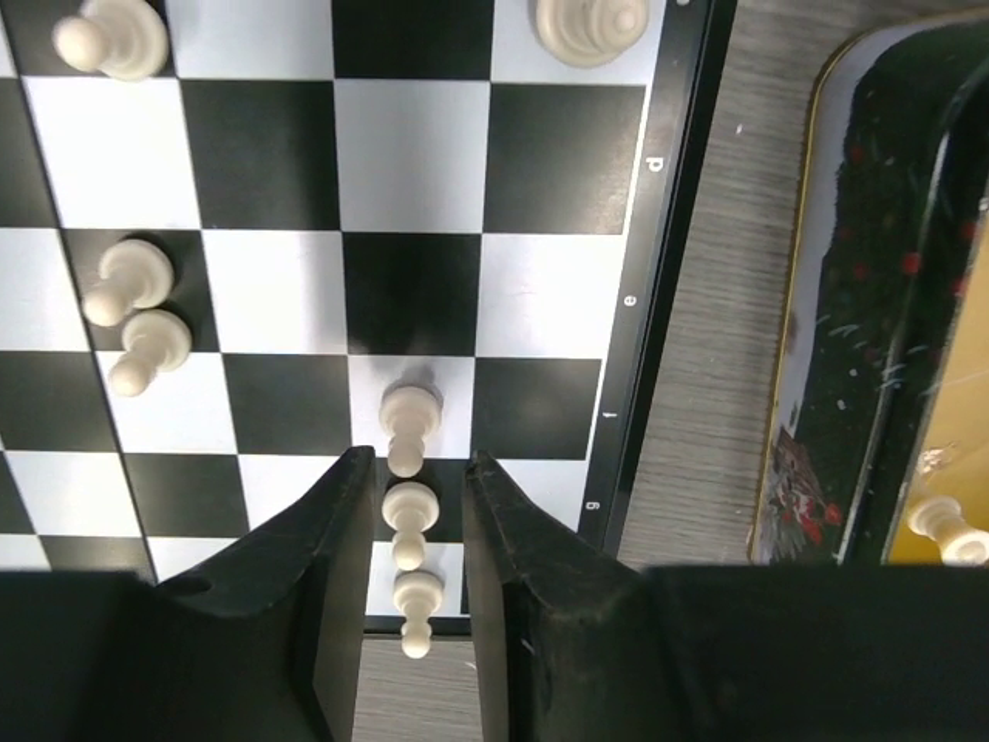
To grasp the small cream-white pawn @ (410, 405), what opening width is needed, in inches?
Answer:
0.5
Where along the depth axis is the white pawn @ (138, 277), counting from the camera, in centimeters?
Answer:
14.7
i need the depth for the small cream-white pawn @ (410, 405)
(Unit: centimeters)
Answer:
16.8
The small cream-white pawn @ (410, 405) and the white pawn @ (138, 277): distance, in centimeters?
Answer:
6.9
